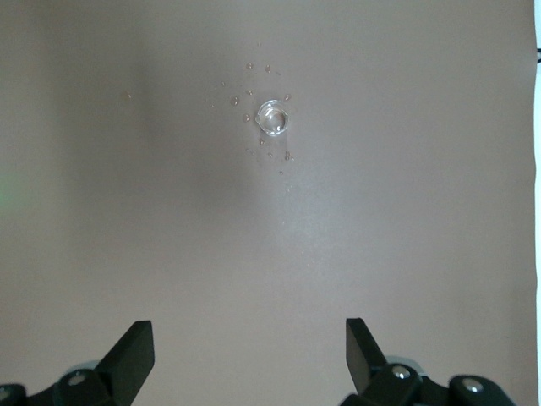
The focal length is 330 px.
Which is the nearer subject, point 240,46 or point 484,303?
point 240,46

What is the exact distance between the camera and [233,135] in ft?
1.820

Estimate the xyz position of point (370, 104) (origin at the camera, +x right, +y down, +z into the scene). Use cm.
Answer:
(16.5, -16.8, 54.7)

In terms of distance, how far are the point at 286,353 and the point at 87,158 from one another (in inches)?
19.48

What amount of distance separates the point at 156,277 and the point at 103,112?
0.299 meters

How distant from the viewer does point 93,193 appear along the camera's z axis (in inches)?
22.32

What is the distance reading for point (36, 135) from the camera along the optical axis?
558 millimetres

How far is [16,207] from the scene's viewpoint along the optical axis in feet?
1.871

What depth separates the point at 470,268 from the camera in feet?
1.893

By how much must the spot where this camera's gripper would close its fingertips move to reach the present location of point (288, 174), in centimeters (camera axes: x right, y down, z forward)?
(3.9, -11.0, 39.7)

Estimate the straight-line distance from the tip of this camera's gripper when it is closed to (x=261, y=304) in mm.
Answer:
438

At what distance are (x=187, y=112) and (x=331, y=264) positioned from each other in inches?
14.24

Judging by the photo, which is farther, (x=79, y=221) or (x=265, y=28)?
(x=79, y=221)

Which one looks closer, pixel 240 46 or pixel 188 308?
pixel 240 46

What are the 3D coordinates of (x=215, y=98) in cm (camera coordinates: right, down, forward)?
(-9.6, -17.8, 54.9)

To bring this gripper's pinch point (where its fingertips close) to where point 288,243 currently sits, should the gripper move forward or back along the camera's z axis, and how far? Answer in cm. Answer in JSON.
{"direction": "forward", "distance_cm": 41.0}

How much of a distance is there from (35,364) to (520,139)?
37.56 inches

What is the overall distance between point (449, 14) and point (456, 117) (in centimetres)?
16.7

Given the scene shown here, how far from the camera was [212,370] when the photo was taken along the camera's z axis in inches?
23.59

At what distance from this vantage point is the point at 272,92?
547 mm

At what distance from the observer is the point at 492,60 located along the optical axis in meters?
0.538

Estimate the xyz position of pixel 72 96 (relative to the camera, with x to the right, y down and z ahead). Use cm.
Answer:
(-34.0, -18.3, 55.1)

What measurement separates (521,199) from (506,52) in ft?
0.811

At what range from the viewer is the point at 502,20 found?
1.743 feet

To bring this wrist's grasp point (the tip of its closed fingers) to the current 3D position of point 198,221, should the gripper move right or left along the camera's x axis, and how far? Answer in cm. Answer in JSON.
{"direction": "left", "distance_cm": 11.8}
